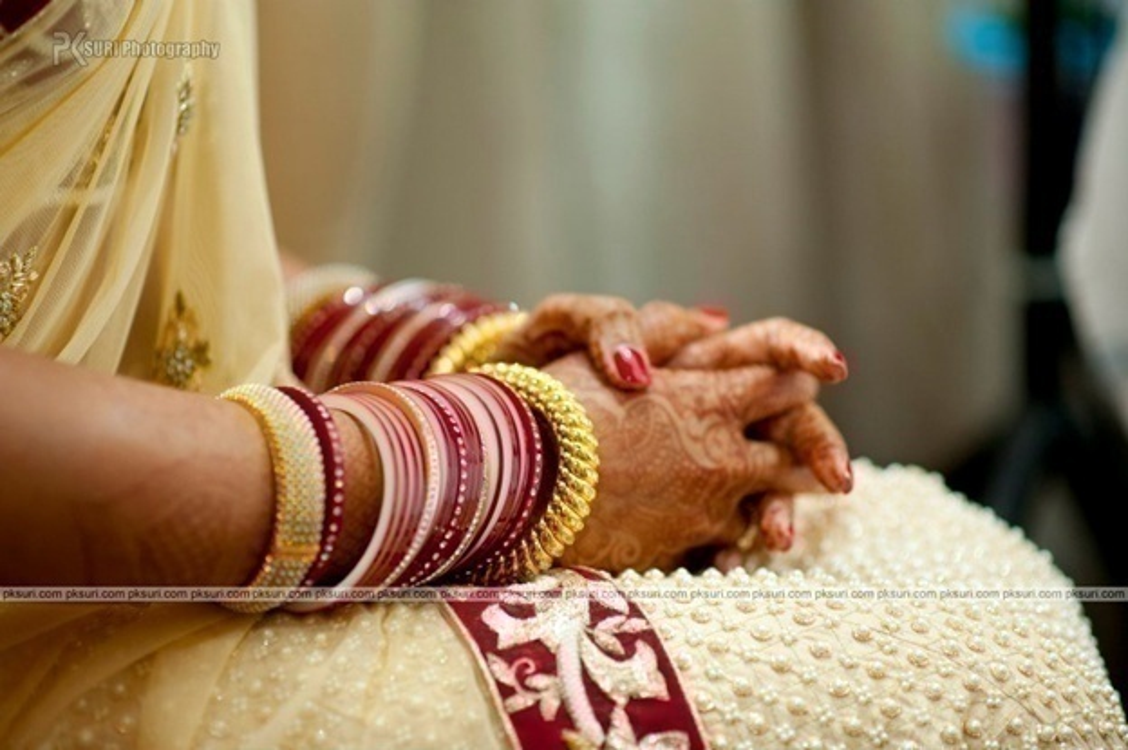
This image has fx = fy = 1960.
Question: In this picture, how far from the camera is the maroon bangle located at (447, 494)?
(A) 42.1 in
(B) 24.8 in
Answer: B

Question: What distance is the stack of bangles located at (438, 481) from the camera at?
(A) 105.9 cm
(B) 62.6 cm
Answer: B

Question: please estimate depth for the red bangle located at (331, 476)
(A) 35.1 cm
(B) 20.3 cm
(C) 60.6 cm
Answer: C

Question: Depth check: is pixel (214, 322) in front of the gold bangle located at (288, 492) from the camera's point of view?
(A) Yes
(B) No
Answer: B

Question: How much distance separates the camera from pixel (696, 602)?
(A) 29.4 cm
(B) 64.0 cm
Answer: B

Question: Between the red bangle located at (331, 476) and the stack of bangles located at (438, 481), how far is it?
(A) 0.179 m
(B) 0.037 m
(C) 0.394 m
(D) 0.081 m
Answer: B

